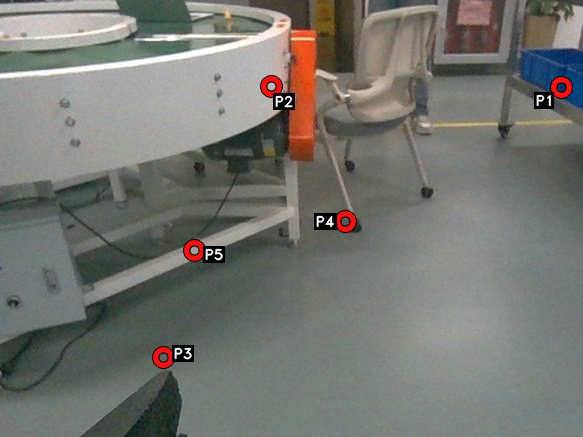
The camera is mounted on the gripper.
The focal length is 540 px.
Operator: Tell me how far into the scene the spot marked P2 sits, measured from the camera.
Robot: The range from the camera to the spot marked P2 is 167 centimeters.
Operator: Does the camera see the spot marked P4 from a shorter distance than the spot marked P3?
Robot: nope
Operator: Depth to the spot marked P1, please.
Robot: The estimated depth of the spot marked P1 from the camera is 260 centimeters.
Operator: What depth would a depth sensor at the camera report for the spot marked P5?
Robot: Relative to the camera, the spot marked P5 sits at a depth of 185 centimeters.
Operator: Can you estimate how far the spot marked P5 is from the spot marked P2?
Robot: Going straight from the spot marked P2 to the spot marked P5 covers 60 centimeters.
